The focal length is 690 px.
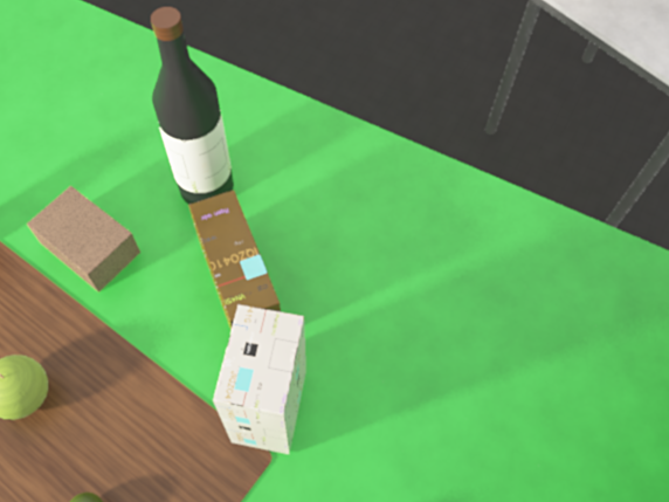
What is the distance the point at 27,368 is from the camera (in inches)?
29.51

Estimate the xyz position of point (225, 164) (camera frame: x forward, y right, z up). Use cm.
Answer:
(87.6, -14.1, 11.1)

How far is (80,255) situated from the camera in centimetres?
83.0

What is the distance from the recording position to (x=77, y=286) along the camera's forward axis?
0.866 metres

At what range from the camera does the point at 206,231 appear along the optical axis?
2.629ft

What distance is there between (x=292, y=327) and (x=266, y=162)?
0.363m

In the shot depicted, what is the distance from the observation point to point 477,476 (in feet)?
2.528

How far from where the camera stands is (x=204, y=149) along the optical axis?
0.816m

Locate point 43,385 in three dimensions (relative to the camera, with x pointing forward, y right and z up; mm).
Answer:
(761, -330, -153)

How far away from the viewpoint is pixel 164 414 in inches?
31.03

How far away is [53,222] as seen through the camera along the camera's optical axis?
0.851 metres

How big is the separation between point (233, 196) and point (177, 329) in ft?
0.589

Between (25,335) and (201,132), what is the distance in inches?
13.20

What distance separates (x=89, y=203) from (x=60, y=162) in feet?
0.447

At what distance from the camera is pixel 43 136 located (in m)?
0.980

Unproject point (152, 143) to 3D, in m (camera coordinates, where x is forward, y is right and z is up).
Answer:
(0.978, -0.263, 0.155)
